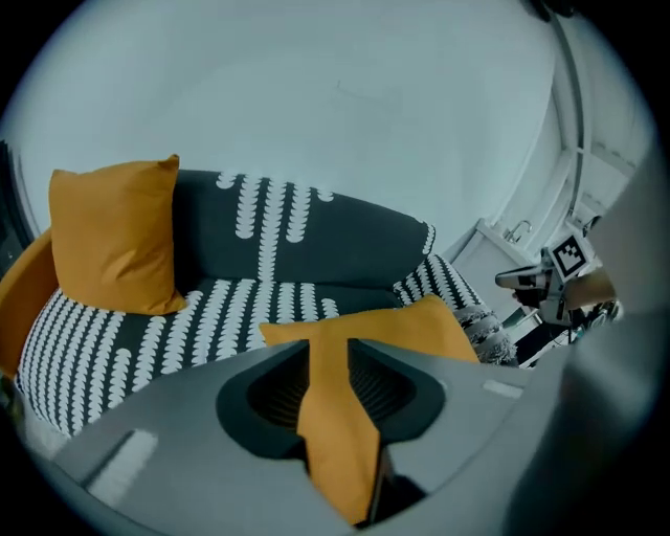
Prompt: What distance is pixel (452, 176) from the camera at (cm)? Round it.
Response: Pixel (452, 176) sits about 48 centimetres away.

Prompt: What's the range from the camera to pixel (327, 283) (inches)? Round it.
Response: Somewhere near 21 inches.

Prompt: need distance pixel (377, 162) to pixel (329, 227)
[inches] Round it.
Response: Best guess: 10 inches.

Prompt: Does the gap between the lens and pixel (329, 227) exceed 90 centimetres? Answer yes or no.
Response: no

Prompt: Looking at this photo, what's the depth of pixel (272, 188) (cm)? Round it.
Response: I'd say 36 centimetres.

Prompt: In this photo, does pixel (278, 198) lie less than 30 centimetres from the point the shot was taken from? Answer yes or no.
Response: no

